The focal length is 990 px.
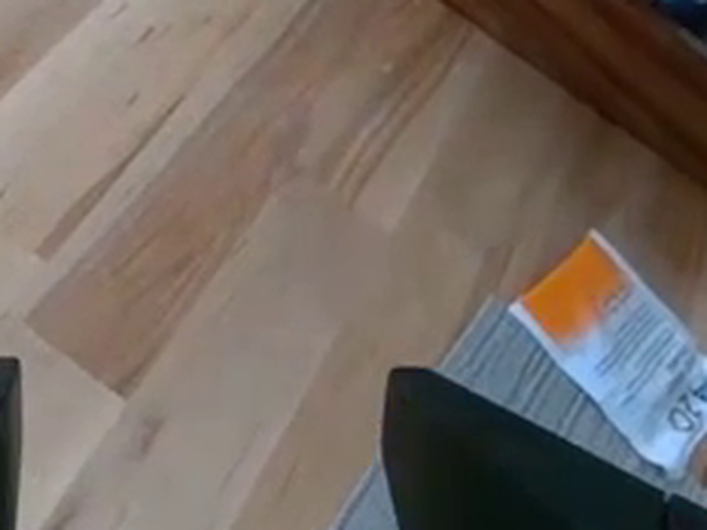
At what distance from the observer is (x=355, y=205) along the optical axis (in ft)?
1.190

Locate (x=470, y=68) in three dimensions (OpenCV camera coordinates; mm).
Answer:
(47, -83, 435)

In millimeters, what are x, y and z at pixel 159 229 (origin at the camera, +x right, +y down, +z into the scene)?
(-63, -11, 314)

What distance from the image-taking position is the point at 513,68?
0.449 m

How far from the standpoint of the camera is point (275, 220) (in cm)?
34.0

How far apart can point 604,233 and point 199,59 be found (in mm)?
178

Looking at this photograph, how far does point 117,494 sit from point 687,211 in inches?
11.51

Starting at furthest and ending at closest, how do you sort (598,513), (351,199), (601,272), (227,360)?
(601,272) > (351,199) > (227,360) > (598,513)

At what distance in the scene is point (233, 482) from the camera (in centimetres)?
28.5

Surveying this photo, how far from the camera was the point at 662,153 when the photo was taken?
46.7 centimetres

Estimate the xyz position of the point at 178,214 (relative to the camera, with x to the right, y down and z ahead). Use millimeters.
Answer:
(-58, -17, 320)

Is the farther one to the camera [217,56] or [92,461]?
[217,56]

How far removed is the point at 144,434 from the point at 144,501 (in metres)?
0.019

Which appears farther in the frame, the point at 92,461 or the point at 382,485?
the point at 382,485

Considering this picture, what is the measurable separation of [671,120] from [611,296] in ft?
0.318

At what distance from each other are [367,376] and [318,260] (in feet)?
0.140

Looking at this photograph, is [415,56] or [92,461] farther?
[415,56]

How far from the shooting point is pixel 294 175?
13.94 inches

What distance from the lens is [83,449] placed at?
266 millimetres

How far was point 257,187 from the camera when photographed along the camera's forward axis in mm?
343

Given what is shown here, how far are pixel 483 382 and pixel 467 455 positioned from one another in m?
0.265

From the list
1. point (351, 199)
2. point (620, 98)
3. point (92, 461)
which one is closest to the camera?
point (92, 461)

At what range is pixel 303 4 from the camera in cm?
40.2
